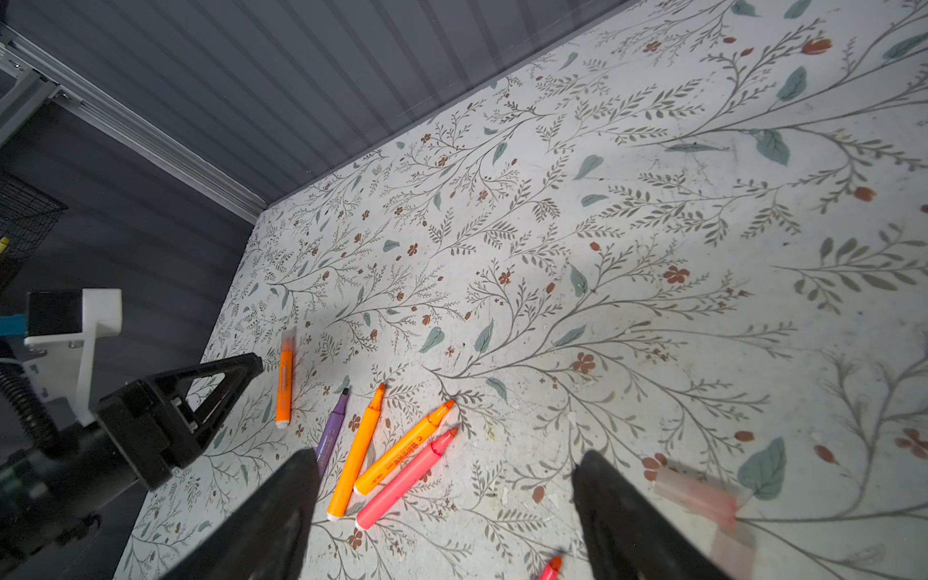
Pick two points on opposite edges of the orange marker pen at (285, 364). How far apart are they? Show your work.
True size ≈ 14.1 cm
Edges: (282, 428), (288, 329)
Apparent size = sqrt((288 - 282)^2 + (428 - 329)^2) = 99 px
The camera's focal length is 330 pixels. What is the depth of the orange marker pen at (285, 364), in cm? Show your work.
Distance = focal length * true size / apparent size = 330 * 14.1 / 99 = 47.0 cm
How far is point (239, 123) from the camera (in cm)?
62.9
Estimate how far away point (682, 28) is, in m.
0.326
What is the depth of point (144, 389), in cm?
23.3
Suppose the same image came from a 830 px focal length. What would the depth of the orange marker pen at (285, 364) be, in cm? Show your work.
Distance = focal length * true size / apparent size = 830 * 14.1 / 99 = 118.2 cm
